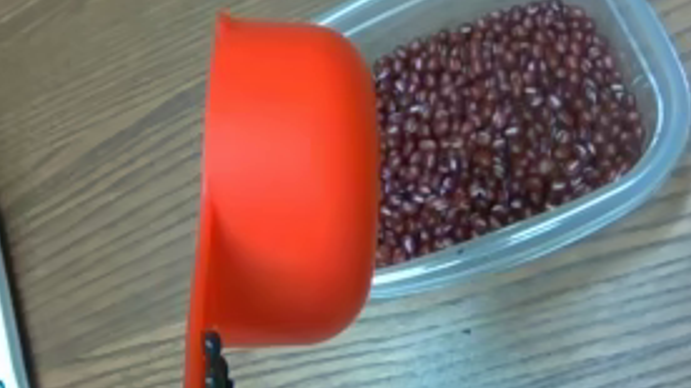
Which has the larger distance to the camera, pixel (108, 219) or pixel (617, 351)?
Answer:
pixel (108, 219)
Which has the larger distance to the camera, pixel (677, 361) or pixel (101, 334)?
Answer:
pixel (101, 334)
From this vantage point, how far off is pixel (379, 344), in centimetres?
Answer:
38.0
